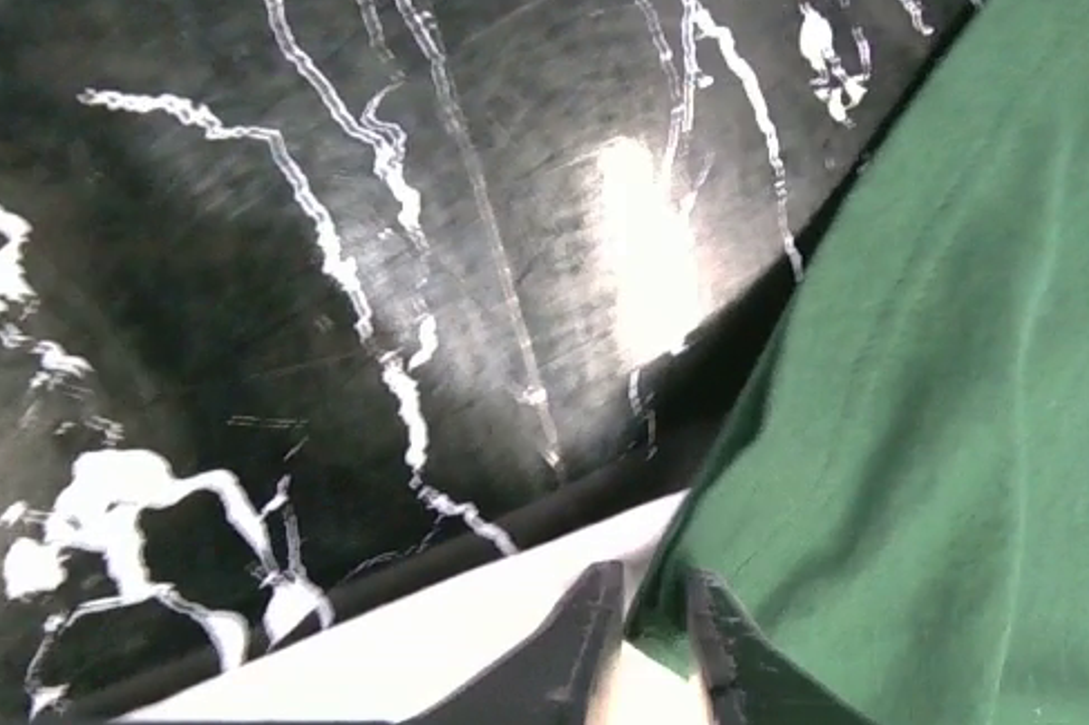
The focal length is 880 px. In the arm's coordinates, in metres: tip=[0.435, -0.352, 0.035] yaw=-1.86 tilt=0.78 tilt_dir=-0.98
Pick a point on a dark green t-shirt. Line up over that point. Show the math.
Dark green t-shirt: at (1036, 486)
Going straight down, the gripper lands at: (638, 580)
Gap right in the image ≈ 0.106 m
Gap up in the image ≈ 0.002 m
Image right, in the arm's axes = (cos(yaw), sin(yaw)) = (cos(-1.86), sin(-1.86)) = (-0.285, -0.958)
Image up, in the arm's axes = (-sin(yaw), cos(yaw)) = (0.958, -0.285)
Move = gap right × image right + gap up × image up = 0.106 × (-0.285, -0.958) + 0.002 × (0.958, -0.285) = (-0.028, -0.102) m
Target = tip + move = (0.435, -0.352) + (-0.028, -0.102) = (0.407, -0.454) m
Length of the move = √((-0.028)² + (-0.102)²) = 0.106 m
Lined up before the move (within 0.02 m)? 0.106 ≥ 0.02, so no
